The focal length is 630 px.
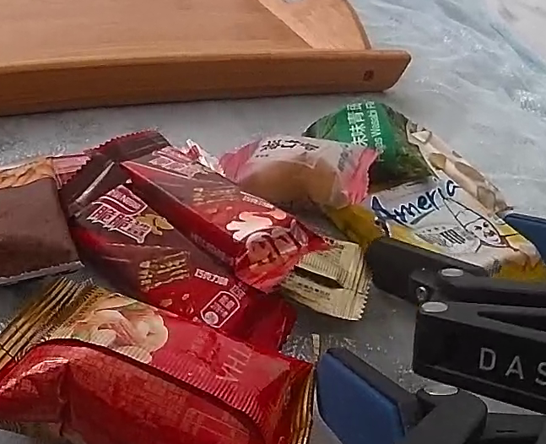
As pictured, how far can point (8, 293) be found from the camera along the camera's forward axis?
18.5 cm

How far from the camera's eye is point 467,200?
0.271 m

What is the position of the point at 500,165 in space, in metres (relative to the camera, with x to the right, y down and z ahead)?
(0.129, -0.030, 0.338)

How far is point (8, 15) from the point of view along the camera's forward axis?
1.088ft

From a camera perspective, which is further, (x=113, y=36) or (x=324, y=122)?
(x=113, y=36)

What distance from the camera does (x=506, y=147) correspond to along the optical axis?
35.6 centimetres

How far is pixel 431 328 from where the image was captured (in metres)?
0.164

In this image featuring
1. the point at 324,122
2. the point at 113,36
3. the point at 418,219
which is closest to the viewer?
the point at 418,219

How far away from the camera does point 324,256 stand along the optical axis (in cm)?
20.8

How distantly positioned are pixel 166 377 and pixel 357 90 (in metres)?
0.260

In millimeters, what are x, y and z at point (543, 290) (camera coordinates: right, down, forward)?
(75, 19, 162)

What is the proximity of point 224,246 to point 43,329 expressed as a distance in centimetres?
6.6

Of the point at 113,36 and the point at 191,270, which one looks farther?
the point at 113,36

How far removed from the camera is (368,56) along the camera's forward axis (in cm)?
35.1

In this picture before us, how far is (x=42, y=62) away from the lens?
0.262 m

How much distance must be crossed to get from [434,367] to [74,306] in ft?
0.322

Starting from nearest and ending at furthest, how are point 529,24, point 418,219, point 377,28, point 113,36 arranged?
point 418,219
point 113,36
point 377,28
point 529,24

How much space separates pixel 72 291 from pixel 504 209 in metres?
0.212

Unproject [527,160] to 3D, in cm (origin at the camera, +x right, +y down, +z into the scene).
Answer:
(15.2, -3.4, 35.0)

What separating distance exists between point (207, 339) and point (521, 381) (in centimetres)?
7.9

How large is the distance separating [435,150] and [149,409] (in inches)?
8.52

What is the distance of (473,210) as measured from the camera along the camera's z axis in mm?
266

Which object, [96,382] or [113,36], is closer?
[96,382]
